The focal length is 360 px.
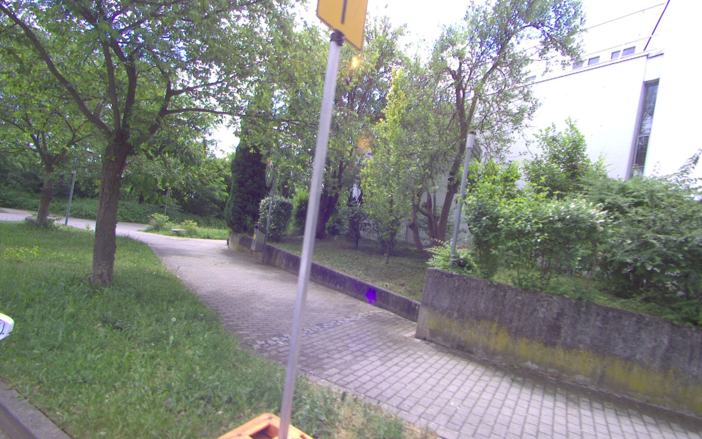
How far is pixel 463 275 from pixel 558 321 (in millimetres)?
1236

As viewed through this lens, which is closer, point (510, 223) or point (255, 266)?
point (510, 223)

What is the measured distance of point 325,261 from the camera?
33.0 feet

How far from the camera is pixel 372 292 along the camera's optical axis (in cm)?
731

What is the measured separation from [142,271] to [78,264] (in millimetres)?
1528

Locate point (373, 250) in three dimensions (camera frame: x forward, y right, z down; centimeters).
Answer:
(1218, 70, 69)

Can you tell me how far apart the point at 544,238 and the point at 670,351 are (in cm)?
165

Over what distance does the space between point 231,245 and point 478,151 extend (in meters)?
12.6

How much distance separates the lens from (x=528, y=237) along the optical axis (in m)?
4.55

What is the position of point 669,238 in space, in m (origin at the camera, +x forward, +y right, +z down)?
(4.17, 3.66, 0.10)

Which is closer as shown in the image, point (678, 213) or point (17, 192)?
point (678, 213)

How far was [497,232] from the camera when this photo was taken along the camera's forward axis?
203 inches

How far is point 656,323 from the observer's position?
155 inches

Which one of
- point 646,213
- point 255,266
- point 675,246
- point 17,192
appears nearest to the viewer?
point 675,246

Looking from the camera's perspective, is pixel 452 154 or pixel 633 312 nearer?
pixel 633 312

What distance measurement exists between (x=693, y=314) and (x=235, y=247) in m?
14.2

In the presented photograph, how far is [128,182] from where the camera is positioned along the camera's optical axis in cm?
528

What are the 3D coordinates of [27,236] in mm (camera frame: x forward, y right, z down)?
(10490, -9444, 200)

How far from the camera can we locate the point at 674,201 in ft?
13.8

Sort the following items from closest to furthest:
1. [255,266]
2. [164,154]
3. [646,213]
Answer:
1. [646,213]
2. [164,154]
3. [255,266]

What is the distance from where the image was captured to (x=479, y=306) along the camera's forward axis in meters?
4.81

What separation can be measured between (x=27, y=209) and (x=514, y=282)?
2723cm

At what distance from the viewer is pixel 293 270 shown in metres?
10.4
